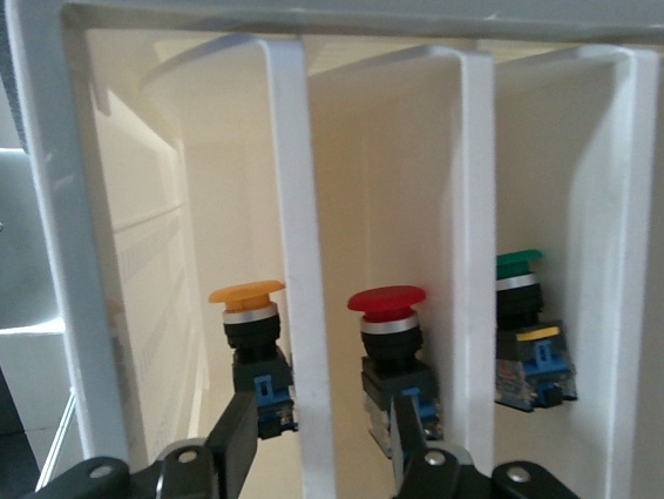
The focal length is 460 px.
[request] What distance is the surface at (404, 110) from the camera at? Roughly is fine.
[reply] Estimated at 21 centimeters.
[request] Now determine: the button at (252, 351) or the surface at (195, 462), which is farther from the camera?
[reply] It's the button at (252, 351).
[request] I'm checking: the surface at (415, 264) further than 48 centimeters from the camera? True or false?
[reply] false
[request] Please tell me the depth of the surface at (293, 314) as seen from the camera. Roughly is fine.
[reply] 15 centimeters or so.
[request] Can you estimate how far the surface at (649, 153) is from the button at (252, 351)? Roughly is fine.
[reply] Roughly 18 centimeters in a straight line.
